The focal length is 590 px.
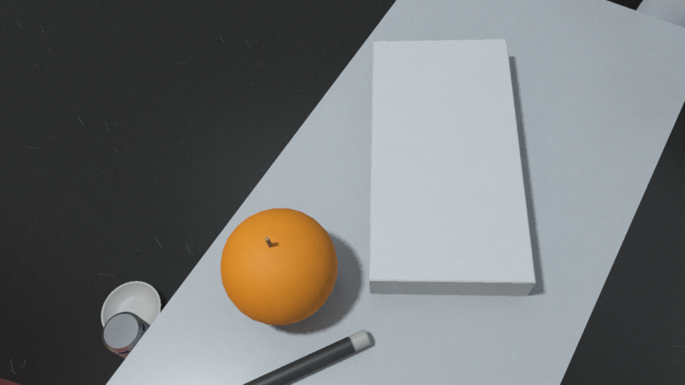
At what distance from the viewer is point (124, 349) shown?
29.45 inches

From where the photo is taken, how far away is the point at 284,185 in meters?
0.43

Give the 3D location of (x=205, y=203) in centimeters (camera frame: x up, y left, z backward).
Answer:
(-1.9, 23.1, -98.8)

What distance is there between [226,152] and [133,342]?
39.1cm

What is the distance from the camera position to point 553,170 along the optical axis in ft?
1.37

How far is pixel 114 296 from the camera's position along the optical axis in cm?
90.5

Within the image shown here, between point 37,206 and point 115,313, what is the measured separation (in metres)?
0.26

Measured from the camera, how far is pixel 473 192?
385 mm

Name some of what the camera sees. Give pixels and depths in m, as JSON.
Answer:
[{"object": "box", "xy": [446, 172], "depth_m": 0.393}]

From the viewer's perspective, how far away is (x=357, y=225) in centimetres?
40.9

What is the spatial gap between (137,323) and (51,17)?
30.60 inches

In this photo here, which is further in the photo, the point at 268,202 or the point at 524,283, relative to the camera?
the point at 268,202

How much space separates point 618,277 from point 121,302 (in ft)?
2.50

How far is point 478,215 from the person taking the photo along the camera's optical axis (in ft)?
1.24

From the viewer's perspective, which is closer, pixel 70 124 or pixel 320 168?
pixel 320 168

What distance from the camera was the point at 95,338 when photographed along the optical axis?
0.89m

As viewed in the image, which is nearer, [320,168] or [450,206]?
[450,206]

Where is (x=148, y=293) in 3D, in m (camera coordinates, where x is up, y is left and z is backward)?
(-0.157, 0.301, -0.910)
